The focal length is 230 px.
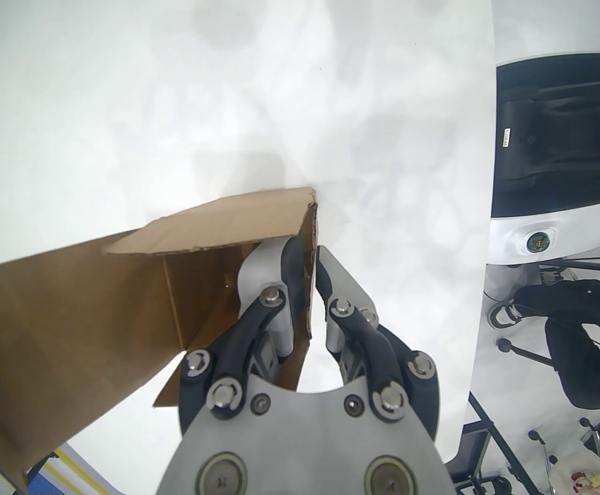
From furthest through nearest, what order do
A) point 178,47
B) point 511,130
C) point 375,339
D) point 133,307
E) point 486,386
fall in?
1. point 486,386
2. point 511,130
3. point 178,47
4. point 133,307
5. point 375,339

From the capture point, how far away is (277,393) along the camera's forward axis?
6.2 cm

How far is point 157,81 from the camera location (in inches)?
6.07

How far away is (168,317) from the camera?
121 millimetres

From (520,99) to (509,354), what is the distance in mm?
1156

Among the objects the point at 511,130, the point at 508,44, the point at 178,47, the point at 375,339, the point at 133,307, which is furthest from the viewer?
the point at 511,130

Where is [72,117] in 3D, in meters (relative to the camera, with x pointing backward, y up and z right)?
(-0.159, 0.101, -0.181)

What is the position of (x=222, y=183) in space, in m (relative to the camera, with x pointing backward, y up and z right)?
(-0.179, 0.053, -0.067)

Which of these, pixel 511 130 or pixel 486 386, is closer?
pixel 511 130

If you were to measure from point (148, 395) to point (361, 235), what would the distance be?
307mm

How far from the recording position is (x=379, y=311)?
0.738 feet

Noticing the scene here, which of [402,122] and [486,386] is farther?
[486,386]

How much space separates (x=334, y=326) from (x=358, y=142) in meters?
0.14

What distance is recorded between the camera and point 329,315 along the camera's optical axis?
0.291ft

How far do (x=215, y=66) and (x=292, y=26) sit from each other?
0.197 ft

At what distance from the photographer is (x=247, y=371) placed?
0.07 metres

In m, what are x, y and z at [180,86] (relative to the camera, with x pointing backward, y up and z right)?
(-0.156, 0.118, -0.091)

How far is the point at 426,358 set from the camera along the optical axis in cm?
7.4

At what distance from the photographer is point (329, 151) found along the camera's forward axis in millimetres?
174

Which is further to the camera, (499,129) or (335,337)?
(499,129)

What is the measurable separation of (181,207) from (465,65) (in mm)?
247

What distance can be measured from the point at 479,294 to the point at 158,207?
313 millimetres

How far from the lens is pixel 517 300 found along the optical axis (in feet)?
2.73
